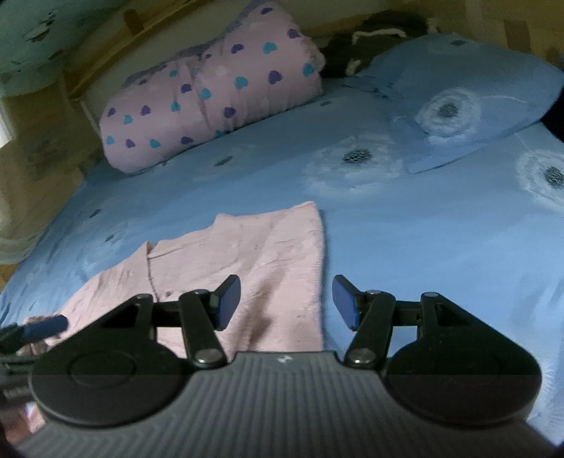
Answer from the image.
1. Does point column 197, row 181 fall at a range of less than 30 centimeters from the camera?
no
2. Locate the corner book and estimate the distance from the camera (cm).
I can't spot any corner book.
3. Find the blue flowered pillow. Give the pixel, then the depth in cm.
column 458, row 95, 31.6 centimeters
